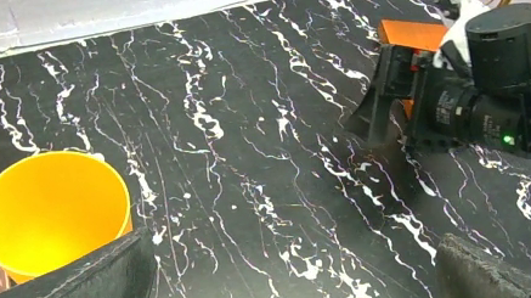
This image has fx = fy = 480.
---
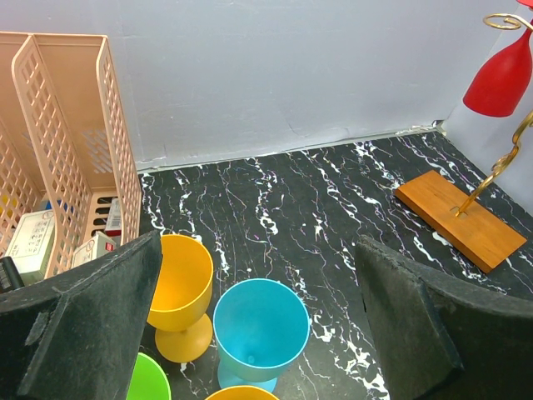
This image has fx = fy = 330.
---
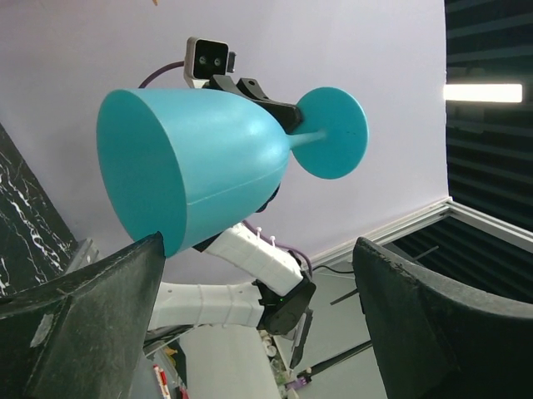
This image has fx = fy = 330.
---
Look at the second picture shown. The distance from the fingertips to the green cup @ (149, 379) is 192 mm.
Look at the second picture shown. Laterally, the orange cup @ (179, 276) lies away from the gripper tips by 92 mm left.
